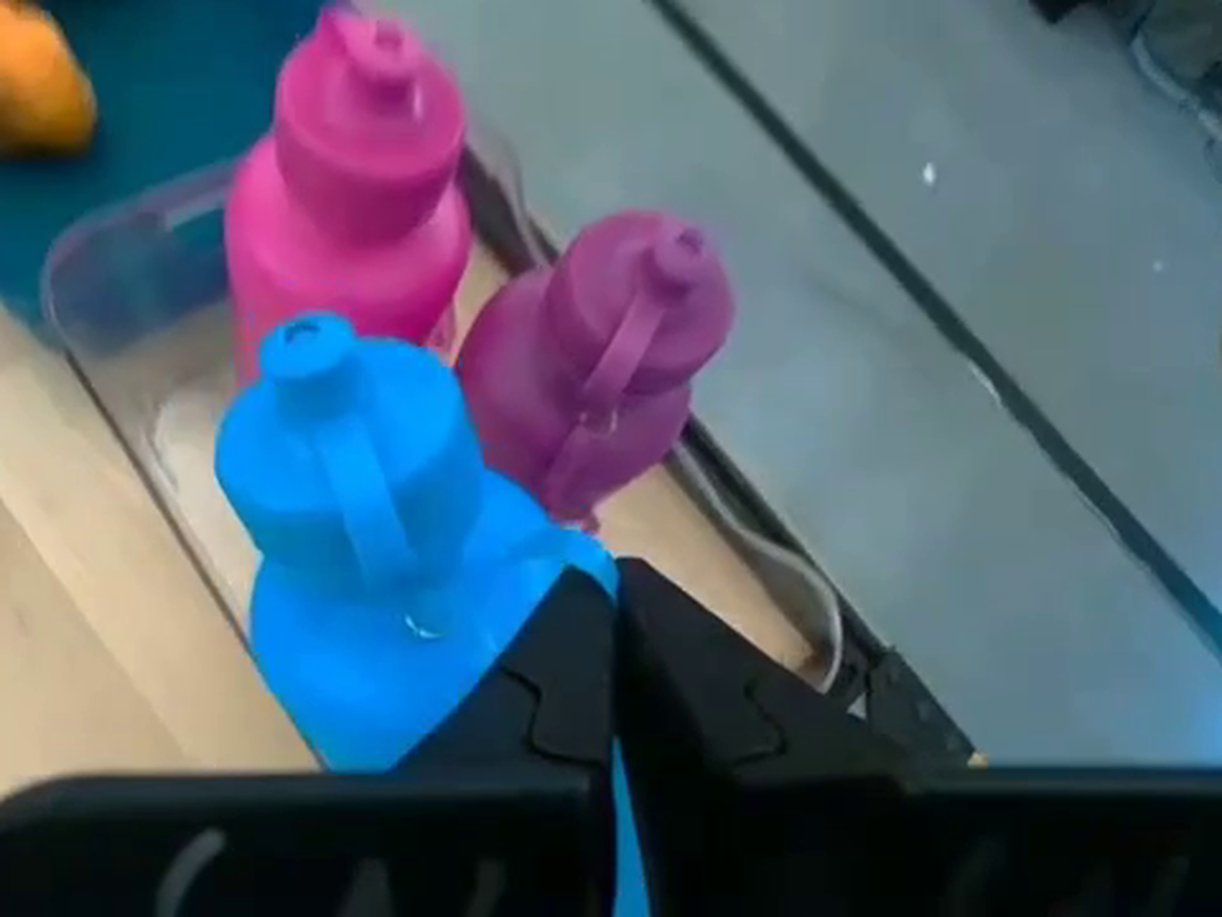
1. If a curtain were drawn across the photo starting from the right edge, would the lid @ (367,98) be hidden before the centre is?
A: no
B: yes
A
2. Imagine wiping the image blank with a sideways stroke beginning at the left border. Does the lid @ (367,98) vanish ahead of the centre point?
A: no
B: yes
B
